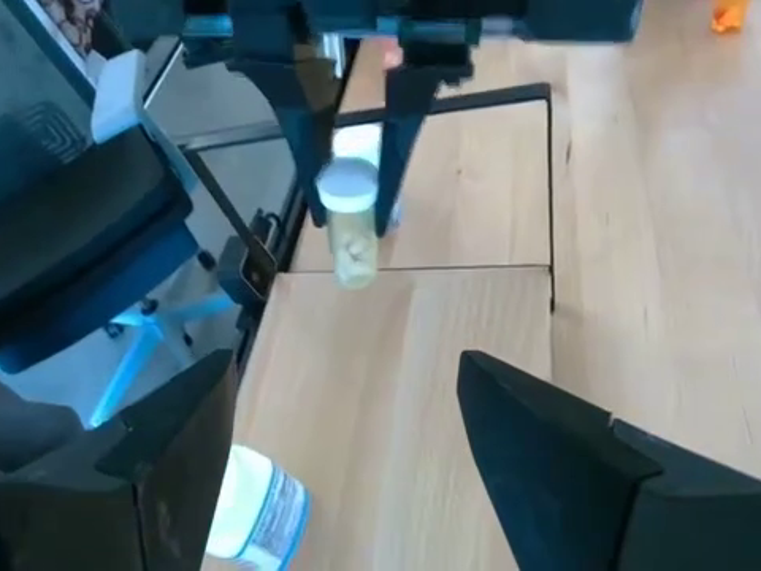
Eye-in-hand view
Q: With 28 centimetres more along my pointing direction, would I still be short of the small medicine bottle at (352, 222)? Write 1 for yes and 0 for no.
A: 0
